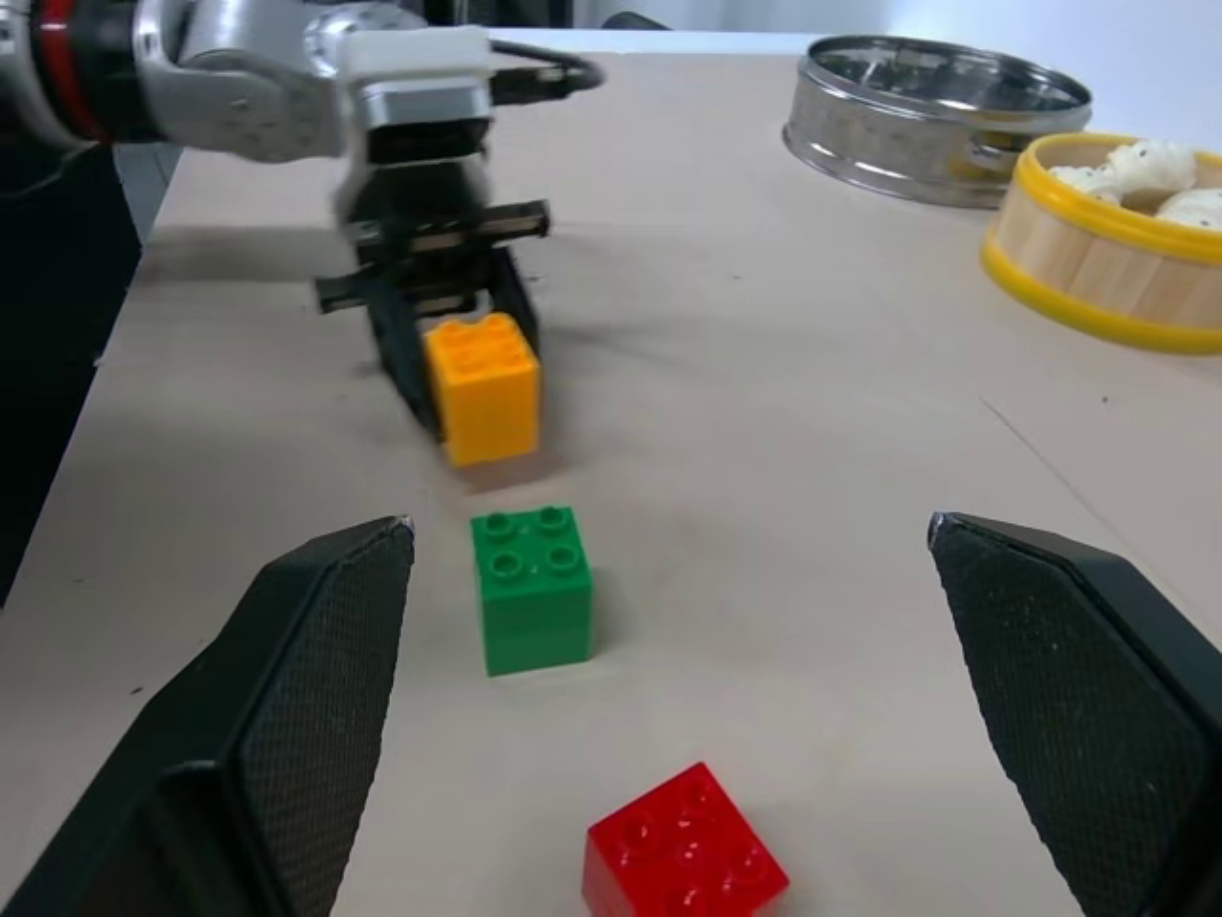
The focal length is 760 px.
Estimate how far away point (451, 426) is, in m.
0.261
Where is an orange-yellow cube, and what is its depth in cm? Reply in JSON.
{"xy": [482, 362], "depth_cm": 25.4}
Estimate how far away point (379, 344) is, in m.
0.287
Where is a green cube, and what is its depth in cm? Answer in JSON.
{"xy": [537, 581], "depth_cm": 19.6}
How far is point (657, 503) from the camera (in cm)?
26.8
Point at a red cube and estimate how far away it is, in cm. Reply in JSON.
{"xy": [676, 851], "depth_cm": 14.6}
